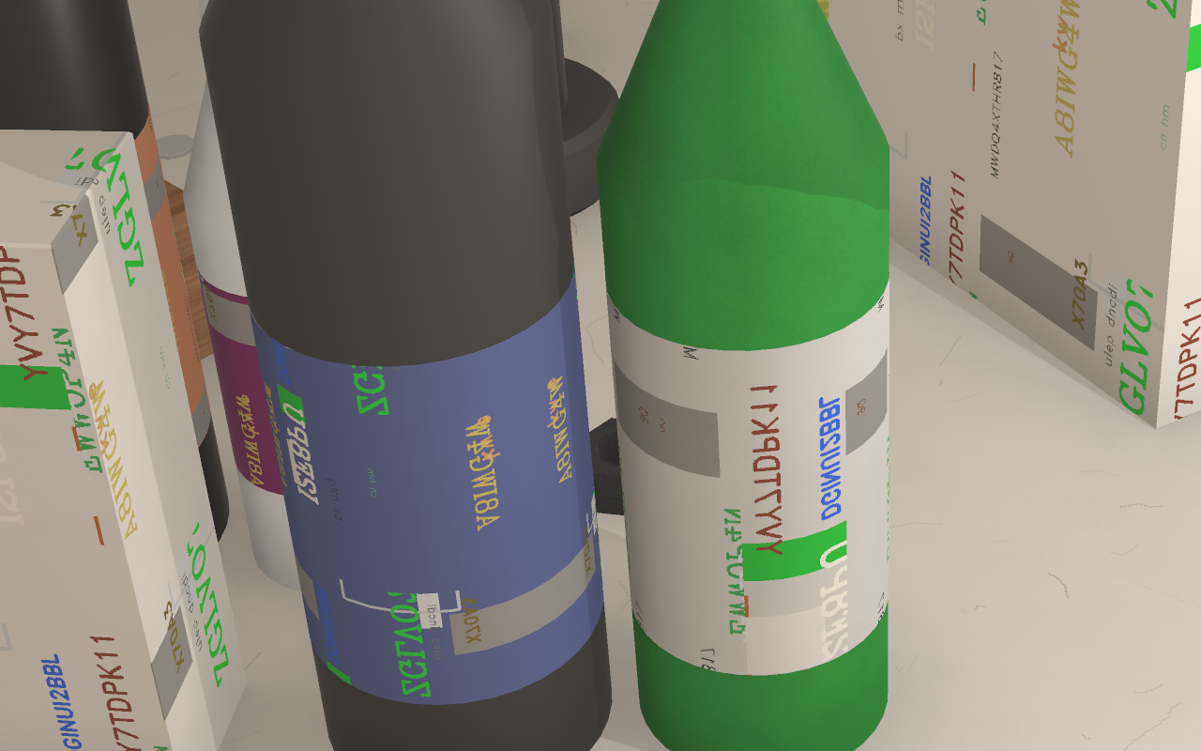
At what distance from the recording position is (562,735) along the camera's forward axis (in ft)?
2.176

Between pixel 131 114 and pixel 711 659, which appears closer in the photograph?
pixel 711 659

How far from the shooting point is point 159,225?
71.0 centimetres

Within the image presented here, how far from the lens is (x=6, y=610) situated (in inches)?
24.76

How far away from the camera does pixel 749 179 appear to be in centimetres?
55.7

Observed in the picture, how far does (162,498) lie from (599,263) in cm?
30.9

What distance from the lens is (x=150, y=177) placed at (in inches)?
27.58

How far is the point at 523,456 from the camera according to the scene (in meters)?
0.604

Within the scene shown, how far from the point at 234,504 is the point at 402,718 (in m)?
0.170

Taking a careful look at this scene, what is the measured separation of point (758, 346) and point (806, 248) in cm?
3.0

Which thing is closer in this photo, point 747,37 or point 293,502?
point 747,37

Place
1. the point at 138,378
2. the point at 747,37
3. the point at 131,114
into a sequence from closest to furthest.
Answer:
the point at 747,37, the point at 138,378, the point at 131,114

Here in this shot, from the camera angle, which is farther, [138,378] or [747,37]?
[138,378]

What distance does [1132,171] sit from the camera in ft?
2.471

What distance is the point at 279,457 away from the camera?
626 millimetres

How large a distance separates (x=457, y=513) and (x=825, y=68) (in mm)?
152

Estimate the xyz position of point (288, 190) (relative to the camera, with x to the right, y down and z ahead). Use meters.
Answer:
(-0.076, -0.045, 0.553)

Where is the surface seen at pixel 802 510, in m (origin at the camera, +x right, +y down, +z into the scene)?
(0.054, 0.036, 0.610)

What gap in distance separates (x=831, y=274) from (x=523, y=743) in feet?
0.570

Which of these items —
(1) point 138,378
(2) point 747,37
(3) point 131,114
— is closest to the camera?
(2) point 747,37

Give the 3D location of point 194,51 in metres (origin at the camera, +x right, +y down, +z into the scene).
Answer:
(-0.195, -0.156, 1.095)

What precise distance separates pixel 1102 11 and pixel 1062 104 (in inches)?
1.77

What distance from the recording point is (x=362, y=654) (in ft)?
2.094
